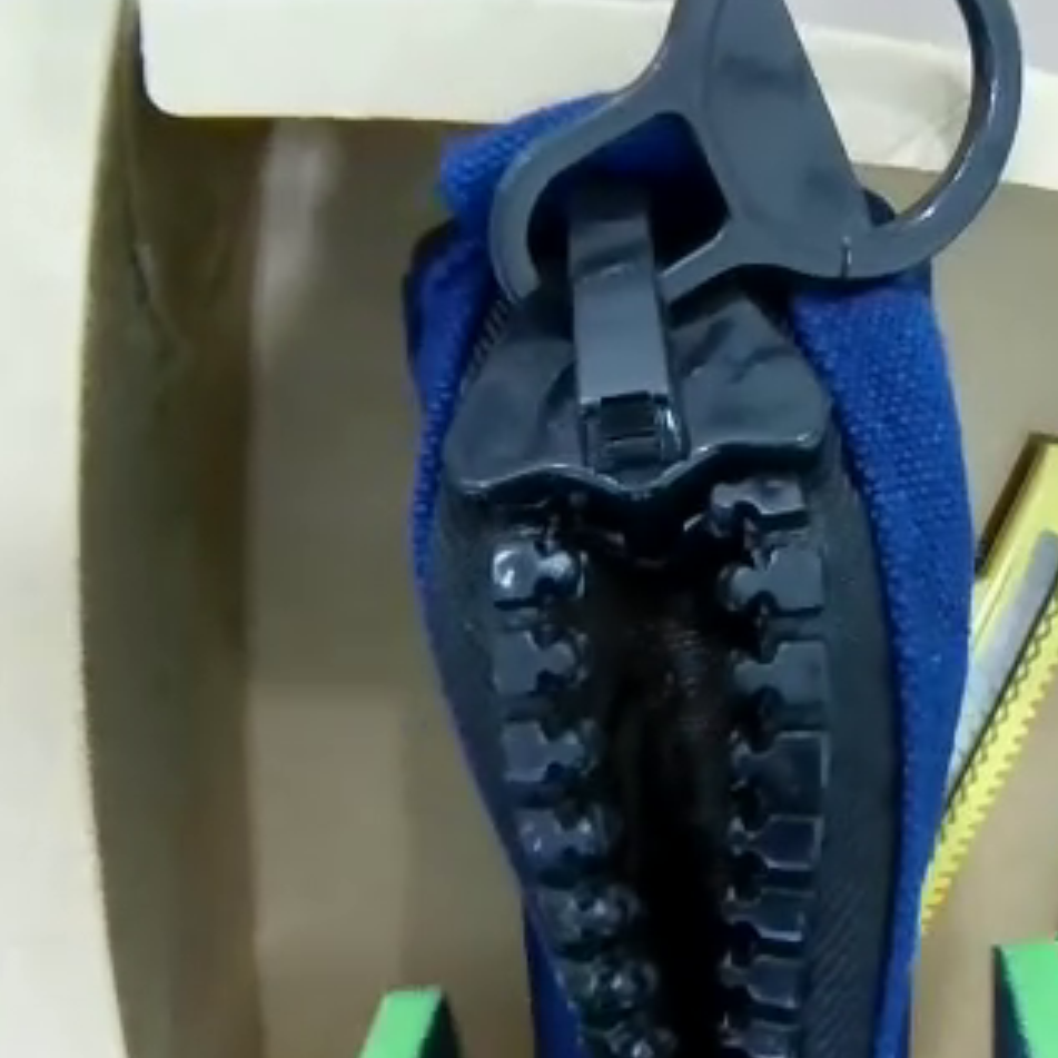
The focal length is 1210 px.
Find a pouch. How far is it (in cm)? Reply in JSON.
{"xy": [709, 862], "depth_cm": 11.5}
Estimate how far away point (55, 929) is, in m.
0.134
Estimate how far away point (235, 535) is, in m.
0.196
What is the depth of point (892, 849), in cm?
11.7
